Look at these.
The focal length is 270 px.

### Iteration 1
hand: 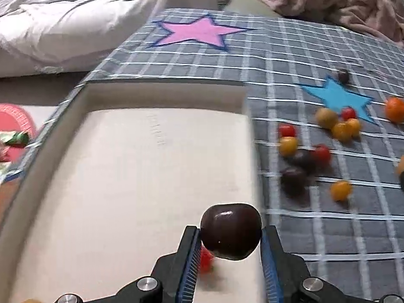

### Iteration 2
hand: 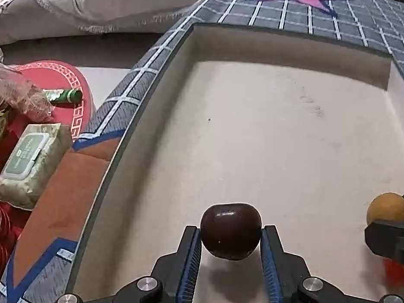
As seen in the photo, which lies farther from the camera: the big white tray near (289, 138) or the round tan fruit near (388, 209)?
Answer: the big white tray
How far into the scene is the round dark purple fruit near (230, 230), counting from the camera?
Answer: 11.1 cm
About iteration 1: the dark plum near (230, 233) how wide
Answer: 2.8 cm
